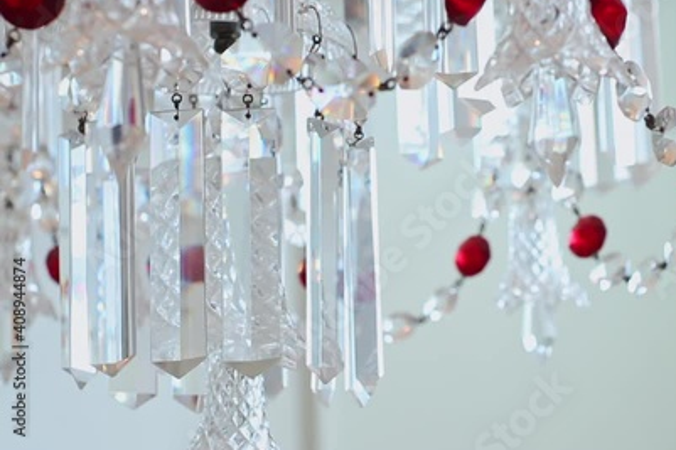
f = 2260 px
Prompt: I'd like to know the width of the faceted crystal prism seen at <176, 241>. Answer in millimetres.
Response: 17 millimetres.

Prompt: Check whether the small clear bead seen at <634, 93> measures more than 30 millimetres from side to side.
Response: No.

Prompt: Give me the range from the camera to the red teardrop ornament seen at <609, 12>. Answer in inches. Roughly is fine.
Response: 32 inches.

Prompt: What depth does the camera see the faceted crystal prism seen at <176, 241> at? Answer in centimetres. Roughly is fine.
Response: 80 centimetres.

